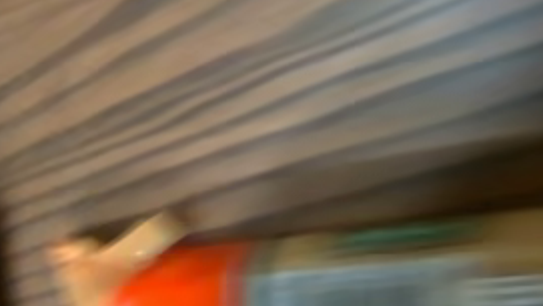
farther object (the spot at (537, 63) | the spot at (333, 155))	spot at (333, 155)
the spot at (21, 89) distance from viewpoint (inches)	8
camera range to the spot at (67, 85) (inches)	7
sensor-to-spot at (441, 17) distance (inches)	6
